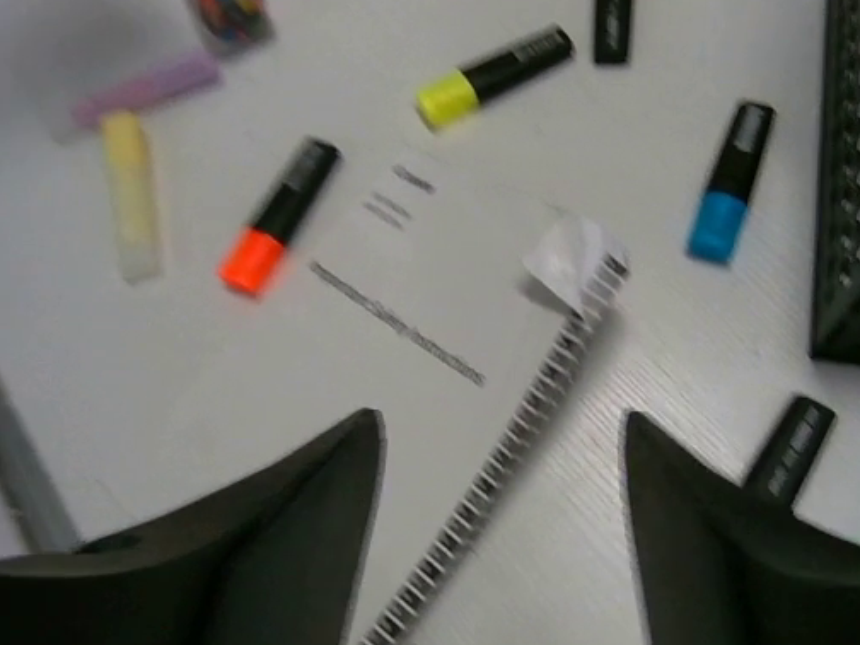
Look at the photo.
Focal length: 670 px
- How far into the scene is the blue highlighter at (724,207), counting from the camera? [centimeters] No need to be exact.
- 37 centimeters
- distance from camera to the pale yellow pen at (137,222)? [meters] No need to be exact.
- 0.40 meters
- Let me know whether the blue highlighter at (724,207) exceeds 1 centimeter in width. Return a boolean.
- true
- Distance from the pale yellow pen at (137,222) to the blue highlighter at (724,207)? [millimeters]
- 348 millimeters
